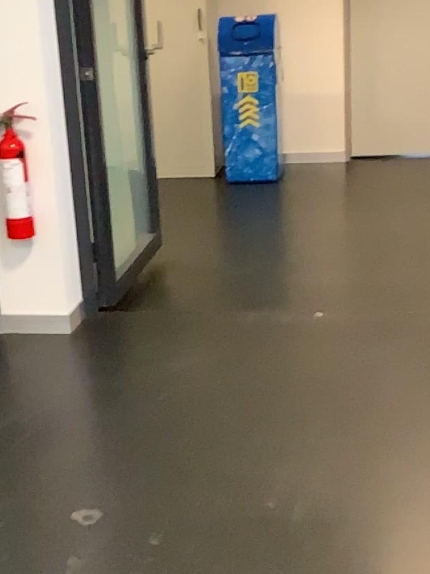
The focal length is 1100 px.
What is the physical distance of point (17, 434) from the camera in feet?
11.5

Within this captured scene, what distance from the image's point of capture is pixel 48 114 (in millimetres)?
4166

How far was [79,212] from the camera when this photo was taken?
4.41 metres

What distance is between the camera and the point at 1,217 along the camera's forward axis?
170 inches

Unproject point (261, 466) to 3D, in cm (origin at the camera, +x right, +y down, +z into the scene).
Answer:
(13, 52, 321)

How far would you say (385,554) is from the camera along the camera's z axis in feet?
8.91

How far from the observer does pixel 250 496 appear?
3.04 m

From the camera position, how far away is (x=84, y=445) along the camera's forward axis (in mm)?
3414

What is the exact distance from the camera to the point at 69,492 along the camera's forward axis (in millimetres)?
3124

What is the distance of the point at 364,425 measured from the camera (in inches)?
135
